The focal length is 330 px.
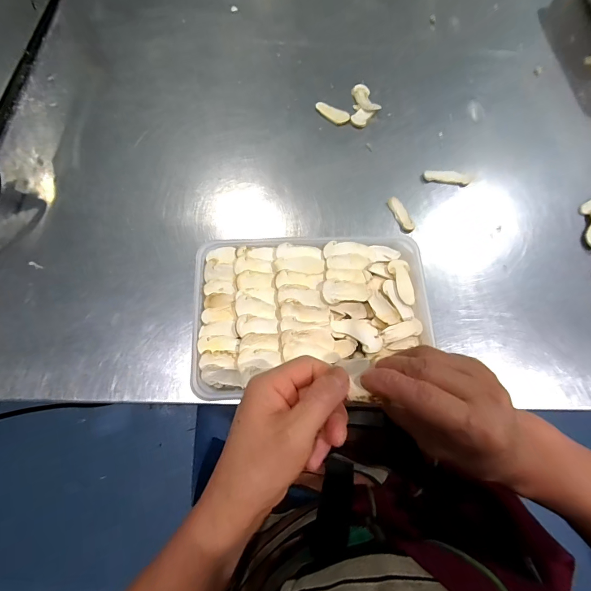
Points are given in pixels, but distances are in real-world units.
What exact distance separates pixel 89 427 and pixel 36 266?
0.888 m

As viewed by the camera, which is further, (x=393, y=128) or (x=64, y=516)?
(x=64, y=516)

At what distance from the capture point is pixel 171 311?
34.4cm

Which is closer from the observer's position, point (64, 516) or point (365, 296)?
point (365, 296)

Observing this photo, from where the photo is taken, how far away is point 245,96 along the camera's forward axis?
1.430 feet

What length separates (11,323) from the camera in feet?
1.098

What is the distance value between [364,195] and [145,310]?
285 mm

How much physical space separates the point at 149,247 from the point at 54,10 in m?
0.428

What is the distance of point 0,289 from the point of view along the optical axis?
0.346 m

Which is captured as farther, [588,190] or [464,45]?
[464,45]

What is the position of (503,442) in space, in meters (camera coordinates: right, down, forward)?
(0.119, 0.084, 0.186)

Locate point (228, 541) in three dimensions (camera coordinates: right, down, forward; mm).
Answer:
(-40, 145, 192)

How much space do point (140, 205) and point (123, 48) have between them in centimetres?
26.6

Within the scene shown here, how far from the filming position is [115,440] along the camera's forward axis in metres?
1.065

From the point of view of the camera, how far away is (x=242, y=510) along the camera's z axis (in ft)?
0.629

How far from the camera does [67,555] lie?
39.56 inches

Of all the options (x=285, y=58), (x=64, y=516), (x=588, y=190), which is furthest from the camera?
(x=64, y=516)

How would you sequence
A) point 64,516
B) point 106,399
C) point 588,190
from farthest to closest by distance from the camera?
point 64,516 → point 588,190 → point 106,399

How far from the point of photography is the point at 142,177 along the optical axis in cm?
38.9

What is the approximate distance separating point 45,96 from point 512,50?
2.157 feet

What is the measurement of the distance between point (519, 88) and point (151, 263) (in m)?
0.547

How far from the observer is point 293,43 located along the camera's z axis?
477 mm

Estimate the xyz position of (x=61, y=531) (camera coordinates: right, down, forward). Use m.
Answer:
(-0.723, 0.727, 1.005)
